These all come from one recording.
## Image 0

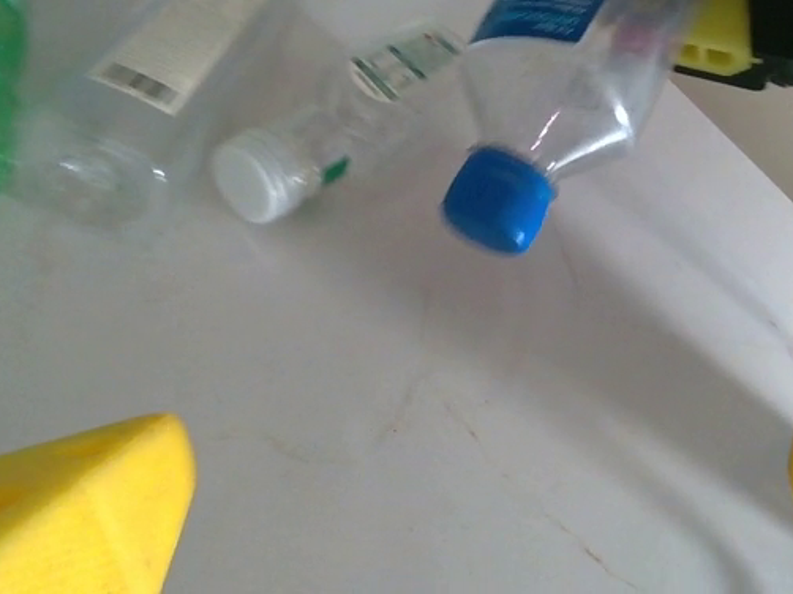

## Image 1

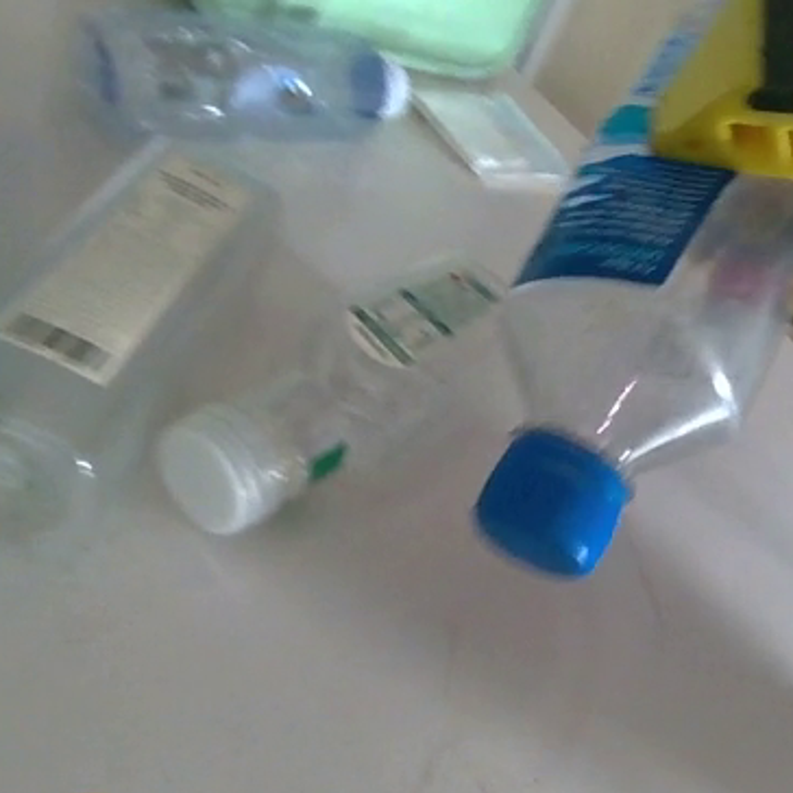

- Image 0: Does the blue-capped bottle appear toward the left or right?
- right
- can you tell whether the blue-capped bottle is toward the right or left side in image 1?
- right
